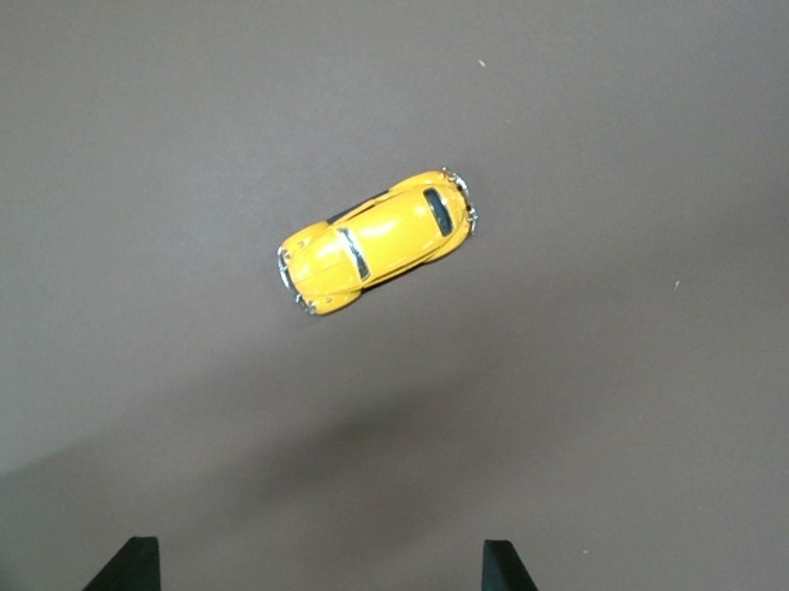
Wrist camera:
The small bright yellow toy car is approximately 4.2 centimeters in width.
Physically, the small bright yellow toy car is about 11.5 centimeters in length.
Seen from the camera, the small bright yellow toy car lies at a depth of 28.7 centimeters.
